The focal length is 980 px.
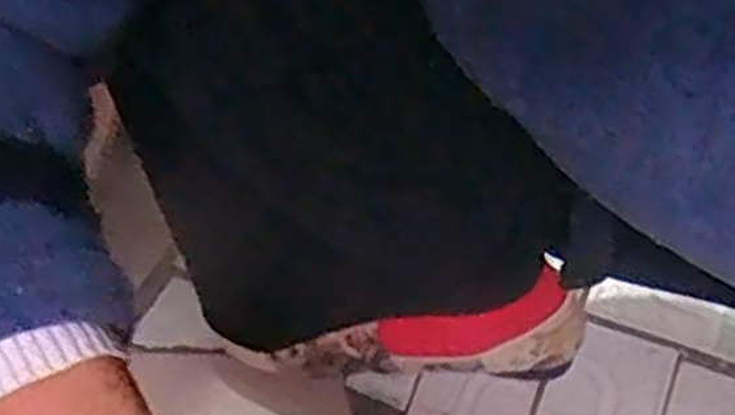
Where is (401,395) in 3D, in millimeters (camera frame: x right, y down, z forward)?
(23, 124, 640)

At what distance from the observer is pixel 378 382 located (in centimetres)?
64.1

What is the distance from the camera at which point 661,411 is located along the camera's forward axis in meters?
0.635

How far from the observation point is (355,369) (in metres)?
0.627

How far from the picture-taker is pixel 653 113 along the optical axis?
23.6 cm

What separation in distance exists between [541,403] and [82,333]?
434 millimetres

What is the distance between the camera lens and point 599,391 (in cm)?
64.6

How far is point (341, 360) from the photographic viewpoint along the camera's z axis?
62.0cm

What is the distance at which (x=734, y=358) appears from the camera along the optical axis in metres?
0.666

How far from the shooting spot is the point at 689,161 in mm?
236

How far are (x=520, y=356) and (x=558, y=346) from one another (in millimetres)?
27

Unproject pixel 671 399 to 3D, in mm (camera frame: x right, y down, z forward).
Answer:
(203, 128, 642)

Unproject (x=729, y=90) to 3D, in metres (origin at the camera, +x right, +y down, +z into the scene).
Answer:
(0.082, -0.026, 0.223)

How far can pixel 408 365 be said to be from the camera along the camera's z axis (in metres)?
0.618
